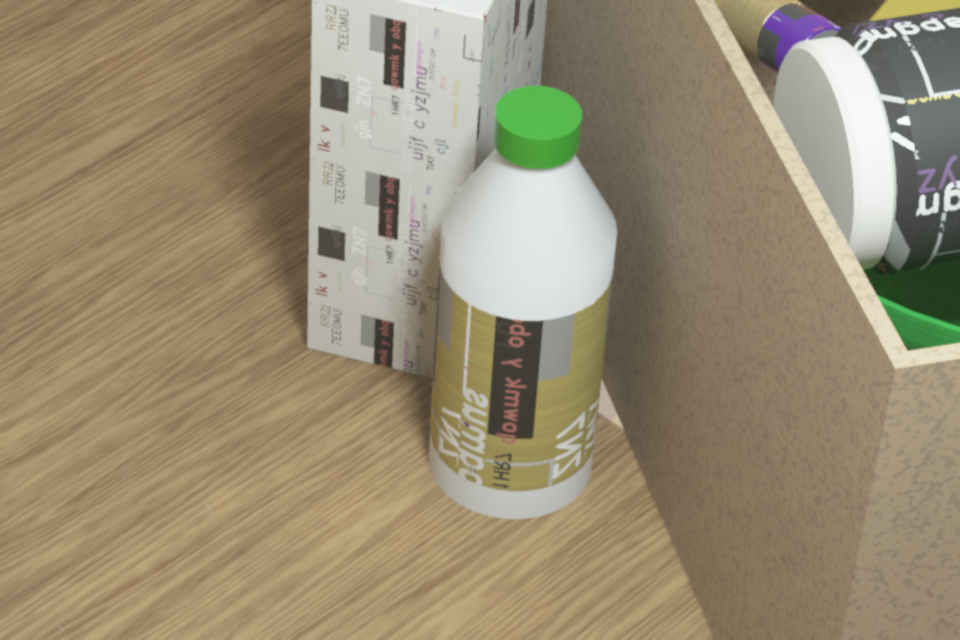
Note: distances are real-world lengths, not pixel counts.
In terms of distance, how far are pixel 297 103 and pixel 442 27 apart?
0.820 feet

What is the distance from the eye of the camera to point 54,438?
112.2cm

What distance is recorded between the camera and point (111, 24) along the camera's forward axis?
4.323ft

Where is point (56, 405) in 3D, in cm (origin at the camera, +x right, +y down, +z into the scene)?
(-16.5, 3.3, 113.5)

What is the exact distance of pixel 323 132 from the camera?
42.90 inches

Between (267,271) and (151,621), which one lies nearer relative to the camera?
(151,621)

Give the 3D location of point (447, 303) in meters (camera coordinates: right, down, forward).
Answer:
(-0.012, -0.006, 1.052)

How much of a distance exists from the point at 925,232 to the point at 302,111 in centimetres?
38.9

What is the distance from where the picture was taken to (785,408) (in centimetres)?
94.8

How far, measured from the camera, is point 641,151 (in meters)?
1.06

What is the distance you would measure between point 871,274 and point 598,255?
12.9 cm

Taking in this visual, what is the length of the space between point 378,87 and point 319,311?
11.9 cm

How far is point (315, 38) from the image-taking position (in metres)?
1.06

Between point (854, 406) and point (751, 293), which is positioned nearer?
point (854, 406)

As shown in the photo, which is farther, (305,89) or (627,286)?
(305,89)

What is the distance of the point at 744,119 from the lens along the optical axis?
0.95 metres

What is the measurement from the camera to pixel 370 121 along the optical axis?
1079 mm
